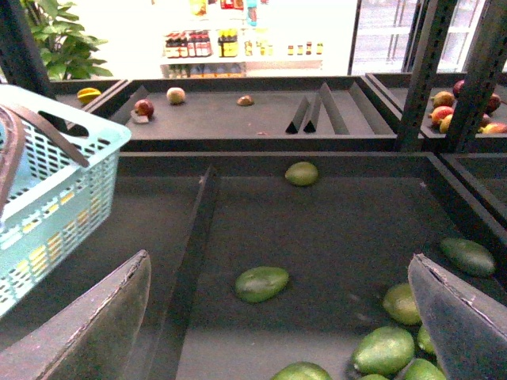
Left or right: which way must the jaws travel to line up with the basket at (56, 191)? left
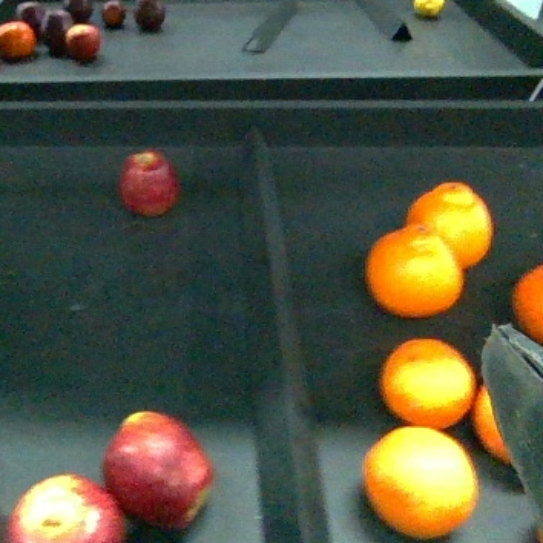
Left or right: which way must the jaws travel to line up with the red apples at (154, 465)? left
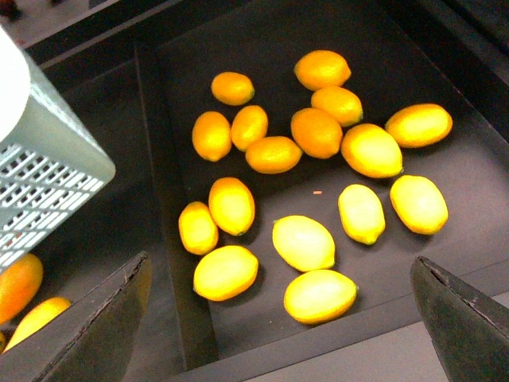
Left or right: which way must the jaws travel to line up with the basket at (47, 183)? left
